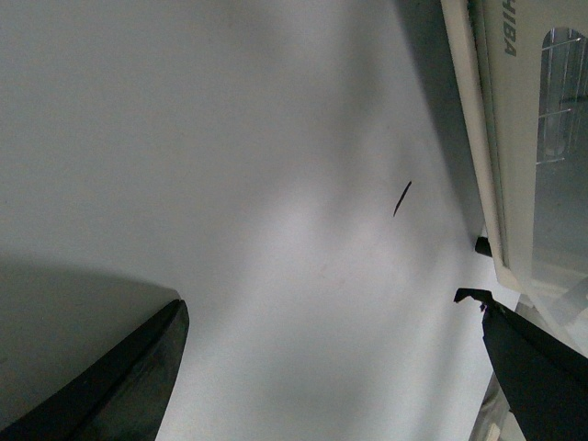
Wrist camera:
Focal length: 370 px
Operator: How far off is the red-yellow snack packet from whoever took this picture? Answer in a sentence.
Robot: I don't see the red-yellow snack packet anywhere in the frame.
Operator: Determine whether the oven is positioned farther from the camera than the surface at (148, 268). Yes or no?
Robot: Yes.
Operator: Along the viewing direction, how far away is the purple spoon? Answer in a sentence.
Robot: I can't spot any purple spoon.
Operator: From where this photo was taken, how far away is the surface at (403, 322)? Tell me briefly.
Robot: Approximately 10.0 inches.
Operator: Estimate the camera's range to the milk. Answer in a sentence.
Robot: I don't see the milk anywhere in the frame.
